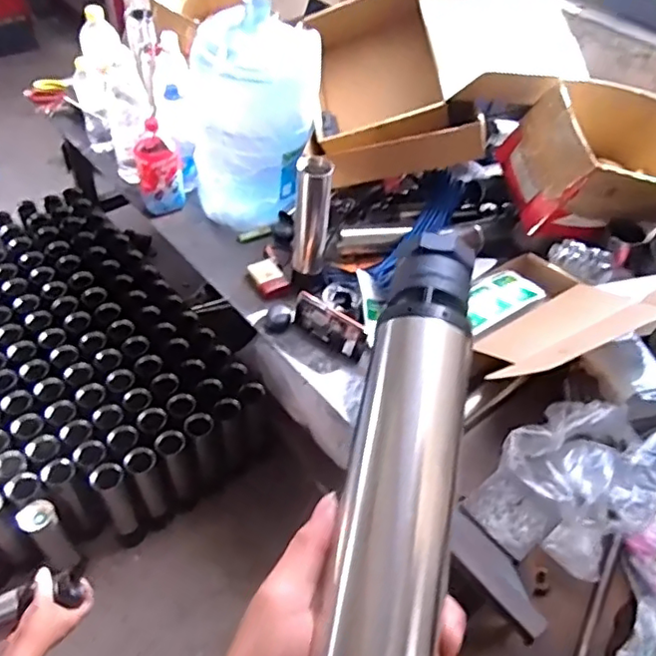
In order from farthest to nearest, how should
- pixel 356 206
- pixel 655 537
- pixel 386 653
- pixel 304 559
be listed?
pixel 356 206 > pixel 655 537 > pixel 304 559 > pixel 386 653

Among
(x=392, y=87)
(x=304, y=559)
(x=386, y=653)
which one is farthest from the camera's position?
(x=392, y=87)

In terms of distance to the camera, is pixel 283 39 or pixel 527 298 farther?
pixel 283 39

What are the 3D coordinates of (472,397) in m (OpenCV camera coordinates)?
(0.245, 0.118, 1.020)

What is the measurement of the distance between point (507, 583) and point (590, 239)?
2.650 ft

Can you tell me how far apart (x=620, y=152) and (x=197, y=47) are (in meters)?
0.967

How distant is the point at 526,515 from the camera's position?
27.36 inches

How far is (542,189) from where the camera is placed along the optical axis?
1178 millimetres

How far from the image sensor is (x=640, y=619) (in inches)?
28.95

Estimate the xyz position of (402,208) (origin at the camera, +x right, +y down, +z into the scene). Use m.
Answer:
(0.182, -0.292, 1.467)

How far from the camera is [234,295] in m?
1.295

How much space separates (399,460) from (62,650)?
1.401 metres

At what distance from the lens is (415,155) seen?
4.388 ft

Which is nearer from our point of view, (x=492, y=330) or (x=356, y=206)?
(x=492, y=330)

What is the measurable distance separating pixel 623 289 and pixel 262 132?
2.582 feet

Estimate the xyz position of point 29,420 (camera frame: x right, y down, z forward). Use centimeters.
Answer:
(-71.8, 22.2, 143.9)

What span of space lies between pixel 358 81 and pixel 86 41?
0.813 metres

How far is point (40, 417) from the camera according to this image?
1.441 metres

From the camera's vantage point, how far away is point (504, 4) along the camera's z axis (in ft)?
4.659

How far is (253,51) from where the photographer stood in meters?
1.236

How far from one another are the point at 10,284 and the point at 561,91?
1526 millimetres

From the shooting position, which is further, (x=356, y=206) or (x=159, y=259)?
(x=159, y=259)

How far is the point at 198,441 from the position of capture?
1.503 meters
